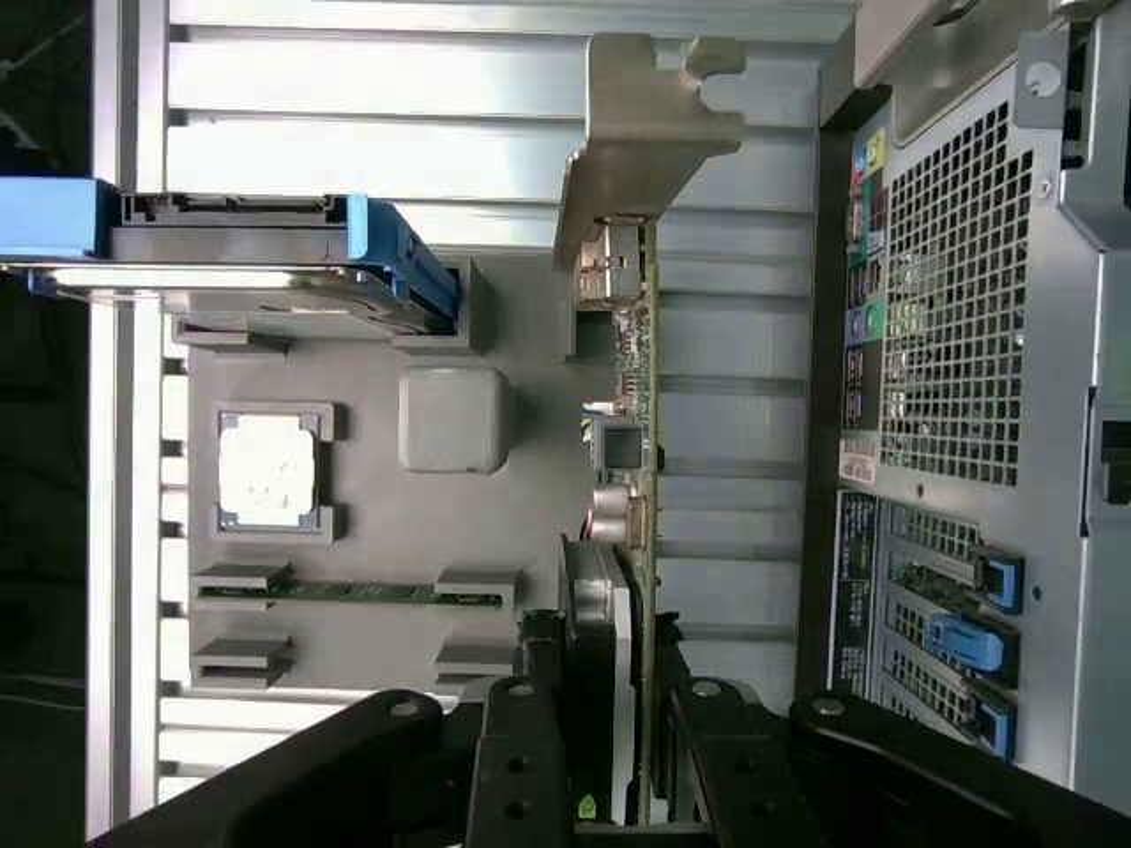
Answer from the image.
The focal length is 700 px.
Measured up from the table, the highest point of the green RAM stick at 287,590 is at 0.032 m.
